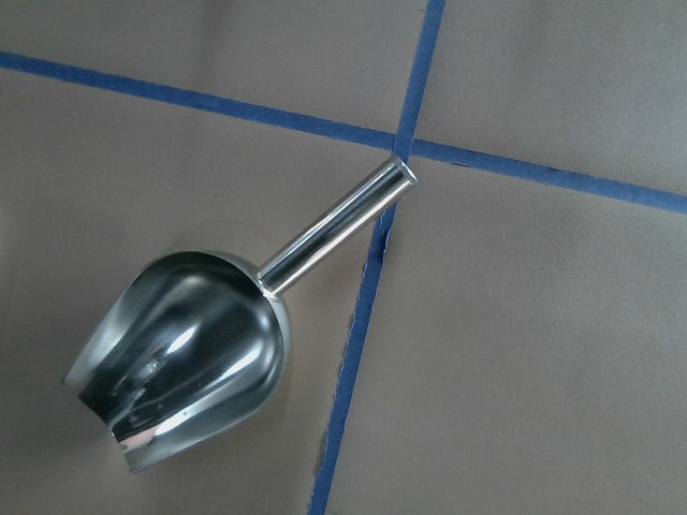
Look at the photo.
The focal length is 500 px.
(1) How far are the spot at (541, 106) and the metal scoop near (183, 342) from each other (m)? Leave out the unit.
Solution: 0.246
(2) Tell me the distance between the camera and the spot at (615, 361). In m, please. Leave out the unit.
Solution: 0.288
(3) What is the direct line distance between the spot at (99, 384) and the spot at (282, 349) (m)? Leave out the unit.
Solution: 0.111
(4) Based on this photo, what's the distance between the spot at (615, 361) and the spot at (320, 489) (m)? Leave out the unit.
Solution: 0.190
(5) Give the depth of the spot at (176, 190) relative to the camera. In m, please. Leave out the unit.
Solution: 0.305
(6) What's the depth of the spot at (541, 106) in this frame (m)? Leave out the unit.
Solution: 0.289
